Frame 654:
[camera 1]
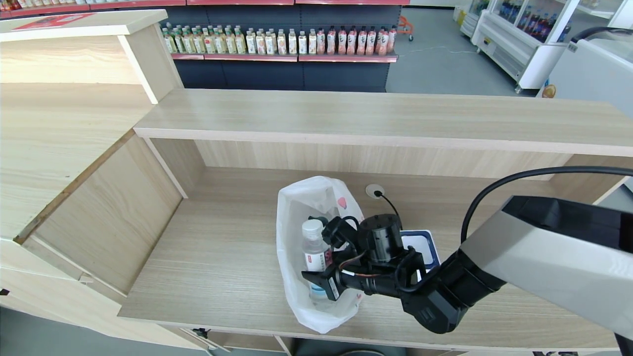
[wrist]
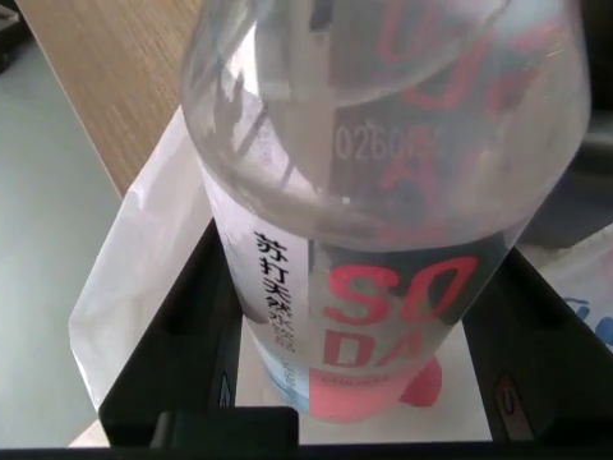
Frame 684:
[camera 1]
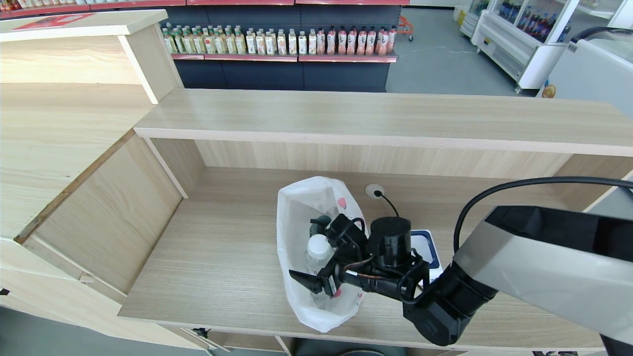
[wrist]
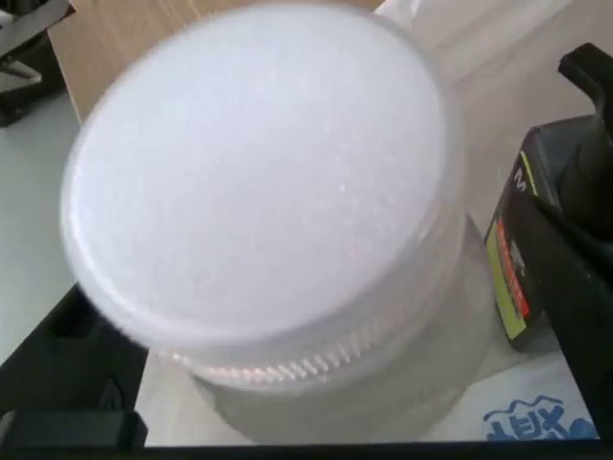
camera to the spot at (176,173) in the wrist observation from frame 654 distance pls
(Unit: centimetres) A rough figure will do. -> 12 centimetres
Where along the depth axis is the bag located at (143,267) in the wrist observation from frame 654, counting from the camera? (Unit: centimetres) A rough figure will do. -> 13 centimetres
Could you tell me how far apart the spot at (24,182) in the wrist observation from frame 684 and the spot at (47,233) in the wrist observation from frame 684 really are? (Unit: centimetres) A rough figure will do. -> 25 centimetres
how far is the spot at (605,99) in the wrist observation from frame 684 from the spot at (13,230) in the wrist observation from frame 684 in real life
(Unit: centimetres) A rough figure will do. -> 154 centimetres
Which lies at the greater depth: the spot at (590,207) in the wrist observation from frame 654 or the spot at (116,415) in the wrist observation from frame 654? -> The spot at (590,207) in the wrist observation from frame 654
